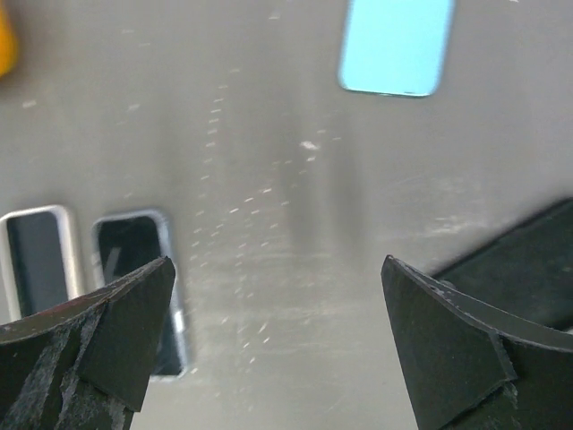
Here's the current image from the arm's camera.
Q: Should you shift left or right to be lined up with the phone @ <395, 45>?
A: right
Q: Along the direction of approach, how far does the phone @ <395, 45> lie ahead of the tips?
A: 17.9 centimeters
